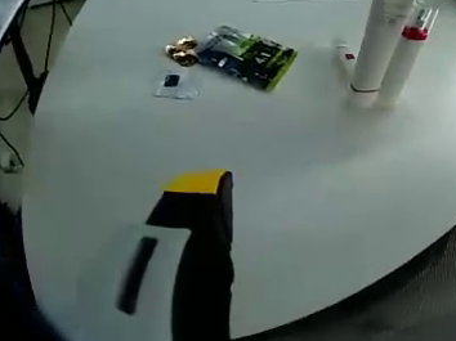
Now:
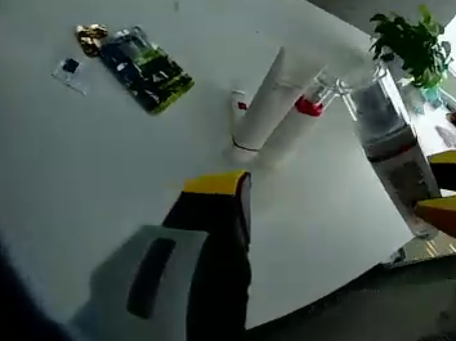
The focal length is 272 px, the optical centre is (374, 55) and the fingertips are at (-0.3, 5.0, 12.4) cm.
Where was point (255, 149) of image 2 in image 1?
[375, 89]
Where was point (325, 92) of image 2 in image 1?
[426, 13]
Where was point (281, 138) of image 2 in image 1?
[396, 71]
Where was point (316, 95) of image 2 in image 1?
[418, 20]
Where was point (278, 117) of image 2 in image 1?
[389, 52]
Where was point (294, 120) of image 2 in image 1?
[404, 50]
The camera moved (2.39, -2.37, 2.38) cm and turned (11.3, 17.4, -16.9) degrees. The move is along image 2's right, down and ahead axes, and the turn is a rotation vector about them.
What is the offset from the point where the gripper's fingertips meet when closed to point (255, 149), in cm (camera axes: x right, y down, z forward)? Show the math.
Same point in image 1: (375, 89)
Lens distortion: too large to triangulate
Depth ≈ 31.7 cm
Right of the camera ≈ -15.6 cm
Down from the camera ≈ 12.4 cm
From the fingertips = (right, down, depth) - fingertips = (-15.6, 12.4, 31.7) - (-0.3, 5.0, 12.4) = (-15.3, 7.4, 19.3) cm
Between the fingers? no
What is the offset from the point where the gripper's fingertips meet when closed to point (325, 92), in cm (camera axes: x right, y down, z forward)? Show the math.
Same point in image 1: (426, 13)
Lens distortion: small
Corrected for the turn = (426, 13) rotated by (-11.3, -17.4, 16.9) degrees = (345, 71)
Disparity in y = 71 - 92 = -21 px
Pixels from centre = 71 - 55 = 16 px
Depth = (focal length × move down - pixels from centre × move ahead) / disparity = (272 × (-2.37) - 16 × 2.38) / (-21) = (-644.64 - 38.08) / (-21) = -682.72 / (-21) = 32.5 cm
Right of the camera ≈ -6.0 cm
Down from the camera ≈ 4.5 cm
From the fingertips = (right, down, depth) - fingertips = (-6.0, 4.5, 32.5) - (-0.3, 5.0, 12.4) = (-5.7, -0.5, 20.1) cm
Between the fingers? no
